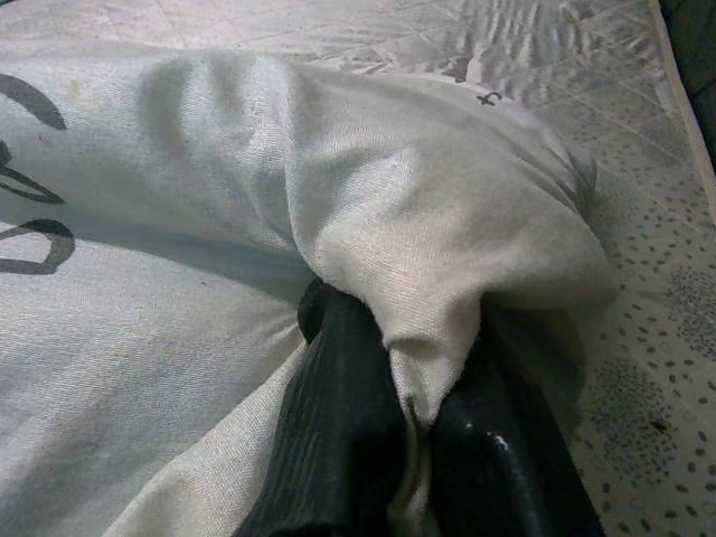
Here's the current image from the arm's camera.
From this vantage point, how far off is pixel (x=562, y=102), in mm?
710 mm

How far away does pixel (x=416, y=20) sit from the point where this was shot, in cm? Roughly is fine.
88 cm

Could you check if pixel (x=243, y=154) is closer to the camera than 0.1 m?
yes

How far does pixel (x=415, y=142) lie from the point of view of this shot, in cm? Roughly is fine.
7 cm

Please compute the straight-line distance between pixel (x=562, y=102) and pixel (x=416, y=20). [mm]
348 mm

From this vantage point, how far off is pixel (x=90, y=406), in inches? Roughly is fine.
3 in

